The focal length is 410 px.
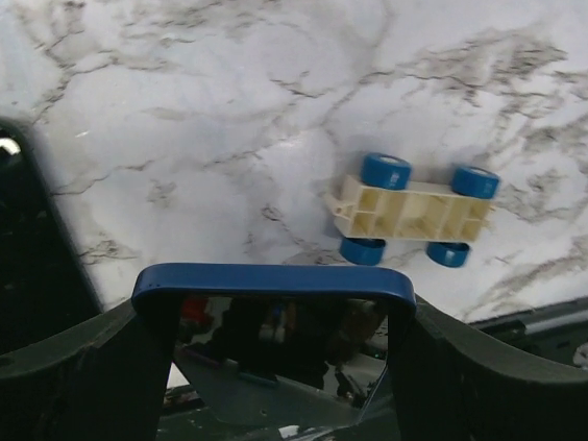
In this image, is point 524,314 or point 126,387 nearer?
point 126,387

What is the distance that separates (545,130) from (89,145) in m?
0.277

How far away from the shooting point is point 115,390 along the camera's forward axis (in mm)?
92

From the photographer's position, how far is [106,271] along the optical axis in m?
0.223

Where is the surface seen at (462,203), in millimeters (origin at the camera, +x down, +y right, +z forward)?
(-10, 102, 246)

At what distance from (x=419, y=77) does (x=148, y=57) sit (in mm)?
141

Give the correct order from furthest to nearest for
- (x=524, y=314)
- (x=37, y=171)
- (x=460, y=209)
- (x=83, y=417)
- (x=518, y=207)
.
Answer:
(x=524, y=314) → (x=518, y=207) → (x=460, y=209) → (x=37, y=171) → (x=83, y=417)

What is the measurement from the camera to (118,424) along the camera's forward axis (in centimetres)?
9.3

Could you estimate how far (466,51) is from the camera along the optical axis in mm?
229

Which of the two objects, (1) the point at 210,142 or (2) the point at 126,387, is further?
(1) the point at 210,142

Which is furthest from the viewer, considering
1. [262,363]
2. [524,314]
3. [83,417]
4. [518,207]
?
[524,314]

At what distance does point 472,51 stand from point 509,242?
0.494 ft

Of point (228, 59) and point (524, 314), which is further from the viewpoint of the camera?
point (524, 314)

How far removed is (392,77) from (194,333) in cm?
17.4

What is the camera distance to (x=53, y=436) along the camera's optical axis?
6.9 centimetres

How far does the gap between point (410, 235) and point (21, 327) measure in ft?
0.732

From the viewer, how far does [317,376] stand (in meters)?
0.136

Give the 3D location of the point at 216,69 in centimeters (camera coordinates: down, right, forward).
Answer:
(-7.1, -3.7, 19.5)

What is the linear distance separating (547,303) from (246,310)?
356mm

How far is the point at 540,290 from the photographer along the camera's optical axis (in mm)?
347

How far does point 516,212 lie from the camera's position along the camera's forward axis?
0.296m

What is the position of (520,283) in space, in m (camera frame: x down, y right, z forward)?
(0.052, 0.190, 0.335)

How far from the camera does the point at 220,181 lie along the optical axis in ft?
0.721
